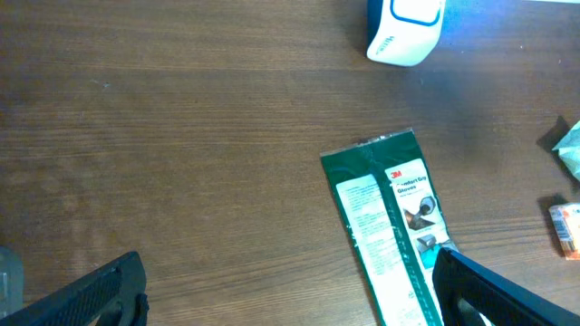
To be in line with the long green packet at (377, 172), the fingertips should slide 0.111 m to the right.
Only counting the approach direction, the white barcode scanner is forward of the fingertip plane by 0.356 m.
In the pointing direction, the distance still to close between the jaws and the long green packet is 0.266 m.
